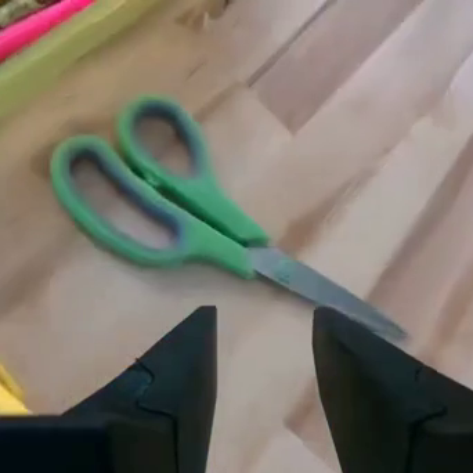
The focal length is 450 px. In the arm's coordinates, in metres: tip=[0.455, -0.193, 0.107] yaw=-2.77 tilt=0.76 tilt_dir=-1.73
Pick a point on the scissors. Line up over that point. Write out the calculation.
Scissors: pixel (172, 208)
Where the gripper would land: (157, 355)
Gap right in the image ≈ 0.001 m
Gap up in the image ≈ 0.066 m
Image right, in the arm's axes = (cos(yaw), sin(yaw)) = (cos(-2.77), sin(-2.77)) = (-0.932, -0.363)
Image up, in the arm's axes = (-sin(yaw), cos(yaw)) = (0.363, -0.932)
Move = gap right × image right + gap up × image up = 0.001 × (-0.932, -0.363) + 0.066 × (0.363, -0.932) = (0.023, -0.062) m
Target = tip + move = (0.455, -0.193) + (0.023, -0.062) = (0.478, -0.255) m
Distance to move = √(0.023² + (-0.062)²) = 0.066 m
Lined up before moving (within 0.02 m)? 0.066 ≥ 0.02, so no
